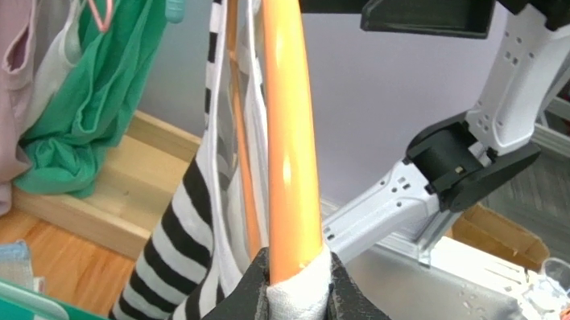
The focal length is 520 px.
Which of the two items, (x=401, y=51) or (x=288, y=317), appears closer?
(x=288, y=317)

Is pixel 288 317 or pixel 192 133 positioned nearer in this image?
pixel 288 317

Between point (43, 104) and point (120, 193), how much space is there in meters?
0.229

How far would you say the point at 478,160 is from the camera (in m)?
0.590

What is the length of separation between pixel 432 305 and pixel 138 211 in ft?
1.617

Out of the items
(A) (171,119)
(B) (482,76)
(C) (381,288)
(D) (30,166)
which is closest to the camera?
(D) (30,166)

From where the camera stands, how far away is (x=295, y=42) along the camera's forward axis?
0.139 metres

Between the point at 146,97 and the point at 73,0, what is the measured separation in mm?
363

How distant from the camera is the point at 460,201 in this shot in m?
0.597

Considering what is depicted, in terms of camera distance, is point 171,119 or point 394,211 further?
point 171,119

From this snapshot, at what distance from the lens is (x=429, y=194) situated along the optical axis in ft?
1.912

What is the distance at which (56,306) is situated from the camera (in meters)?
0.314

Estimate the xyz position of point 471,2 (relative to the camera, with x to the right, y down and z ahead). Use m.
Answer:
(0.112, -0.095, 0.317)

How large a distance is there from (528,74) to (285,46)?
434 mm

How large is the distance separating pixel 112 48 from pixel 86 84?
5.1cm

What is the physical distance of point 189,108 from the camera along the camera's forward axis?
87.8 cm

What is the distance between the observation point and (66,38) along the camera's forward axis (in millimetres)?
544

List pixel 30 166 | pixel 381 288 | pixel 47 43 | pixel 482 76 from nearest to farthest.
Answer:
pixel 47 43, pixel 30 166, pixel 482 76, pixel 381 288

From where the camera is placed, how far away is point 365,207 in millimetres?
599

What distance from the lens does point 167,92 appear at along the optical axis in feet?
2.859

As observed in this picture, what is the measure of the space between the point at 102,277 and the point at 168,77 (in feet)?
1.100

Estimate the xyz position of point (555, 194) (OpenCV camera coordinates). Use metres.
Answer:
(1.510, 0.196, 2.842)

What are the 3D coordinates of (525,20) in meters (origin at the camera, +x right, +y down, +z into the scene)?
(0.218, -0.126, 0.474)
